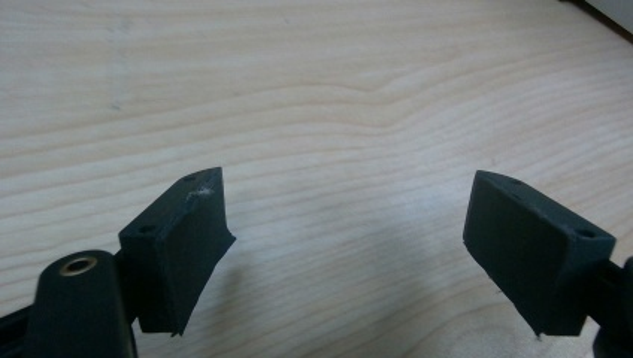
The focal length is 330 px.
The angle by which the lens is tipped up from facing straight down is 33 deg.
